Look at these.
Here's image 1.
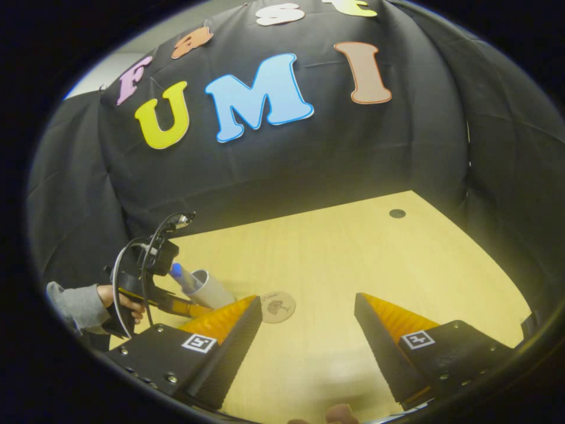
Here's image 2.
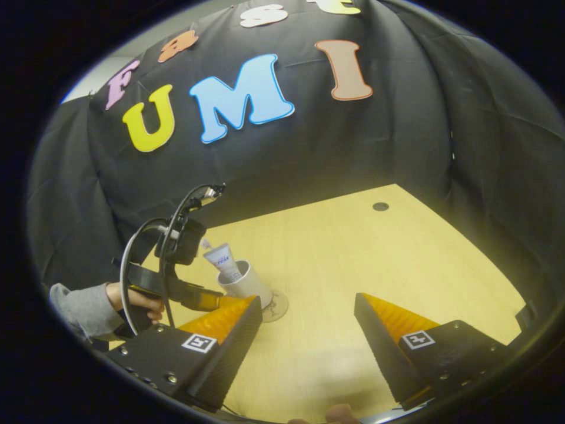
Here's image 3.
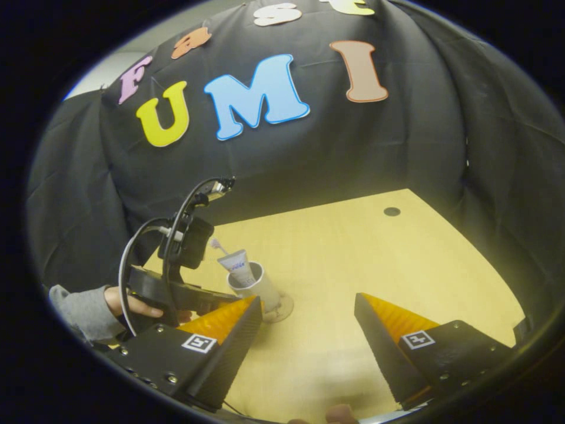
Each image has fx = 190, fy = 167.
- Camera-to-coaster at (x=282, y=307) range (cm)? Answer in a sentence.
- The picture puts the coaster at (x=282, y=307) at a depth of 33.5cm.
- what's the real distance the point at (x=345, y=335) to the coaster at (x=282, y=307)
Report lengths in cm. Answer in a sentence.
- The distance separating the point at (x=345, y=335) and the coaster at (x=282, y=307) is roughly 14.1cm.
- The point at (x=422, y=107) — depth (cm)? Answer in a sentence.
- From the look of it, the point at (x=422, y=107) is 41.8cm from the camera.
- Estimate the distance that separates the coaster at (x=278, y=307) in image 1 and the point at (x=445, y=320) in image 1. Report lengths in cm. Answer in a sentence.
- The coaster at (x=278, y=307) in image 1 and the point at (x=445, y=320) in image 1 sit about 32.7cm from each other.
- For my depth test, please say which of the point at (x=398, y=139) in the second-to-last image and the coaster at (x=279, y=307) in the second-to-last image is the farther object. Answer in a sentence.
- Of the point at (x=398, y=139) in the second-to-last image and the coaster at (x=279, y=307) in the second-to-last image, the camera is farther from the point at (x=398, y=139) in the second-to-last image.
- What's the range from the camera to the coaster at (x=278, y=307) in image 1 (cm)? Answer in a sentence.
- The coaster at (x=278, y=307) in image 1 sits 34.2cm from the camera.
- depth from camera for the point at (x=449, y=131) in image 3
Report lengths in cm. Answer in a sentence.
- The distance from the camera to the point at (x=449, y=131) in image 3 is 42.0cm.
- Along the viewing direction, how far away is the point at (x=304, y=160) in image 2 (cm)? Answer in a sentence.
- The distance from the camera to the point at (x=304, y=160) in image 2 comes out to 62.1cm.
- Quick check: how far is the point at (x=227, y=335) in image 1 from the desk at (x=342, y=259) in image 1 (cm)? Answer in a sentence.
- Measured in 3D, the distance from the point at (x=227, y=335) in image 1 to the desk at (x=342, y=259) in image 1 is 38.1cm.
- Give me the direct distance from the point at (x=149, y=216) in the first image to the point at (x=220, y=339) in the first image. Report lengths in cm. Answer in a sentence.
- The direct distance between the point at (x=149, y=216) in the first image and the point at (x=220, y=339) in the first image works out to 102.2cm.
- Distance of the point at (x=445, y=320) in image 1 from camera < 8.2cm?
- no
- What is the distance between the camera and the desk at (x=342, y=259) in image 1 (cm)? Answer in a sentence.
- The distance between the lens and the desk at (x=342, y=259) in image 1 is 41.8cm.
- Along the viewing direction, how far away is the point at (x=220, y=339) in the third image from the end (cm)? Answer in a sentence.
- The distance from the camera to the point at (x=220, y=339) in the third image from the end comes out to 7.9cm.
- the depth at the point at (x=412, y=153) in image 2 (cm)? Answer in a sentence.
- From the lens, the point at (x=412, y=153) in image 2 is about 53.4cm away.
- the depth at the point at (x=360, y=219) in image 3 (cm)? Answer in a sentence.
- The point at (x=360, y=219) in image 3 lies at roughly 53.1cm from the camera.
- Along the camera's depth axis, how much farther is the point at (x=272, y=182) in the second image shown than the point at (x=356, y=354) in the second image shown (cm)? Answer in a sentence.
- The offset in depth of the point at (x=272, y=182) in the second image shown relative to the point at (x=356, y=354) in the second image shown is 48.3cm.
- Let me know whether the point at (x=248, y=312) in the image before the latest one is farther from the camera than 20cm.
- no
